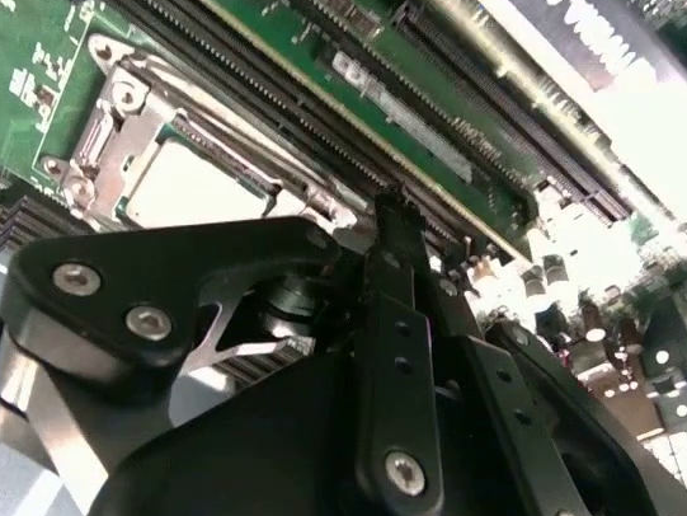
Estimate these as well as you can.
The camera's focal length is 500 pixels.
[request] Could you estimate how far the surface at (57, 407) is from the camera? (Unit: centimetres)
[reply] about 7 cm
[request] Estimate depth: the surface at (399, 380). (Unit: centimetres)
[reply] about 8 cm
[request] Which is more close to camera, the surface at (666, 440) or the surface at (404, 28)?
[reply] the surface at (404, 28)
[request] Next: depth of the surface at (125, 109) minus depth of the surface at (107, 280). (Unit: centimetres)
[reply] about 8 cm
